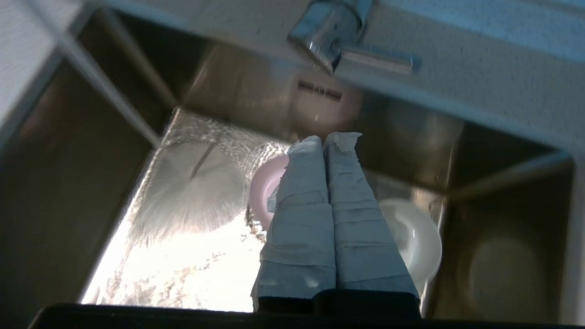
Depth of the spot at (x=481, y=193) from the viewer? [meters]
0.391 m or so.
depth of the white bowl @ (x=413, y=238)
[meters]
The depth is 0.433 m.
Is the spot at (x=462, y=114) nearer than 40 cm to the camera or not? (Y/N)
Y
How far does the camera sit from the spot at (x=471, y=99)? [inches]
Maybe 10.8 in.
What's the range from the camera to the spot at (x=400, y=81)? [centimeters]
It's 27.9 cm away.
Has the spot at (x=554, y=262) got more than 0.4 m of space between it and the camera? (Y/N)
N
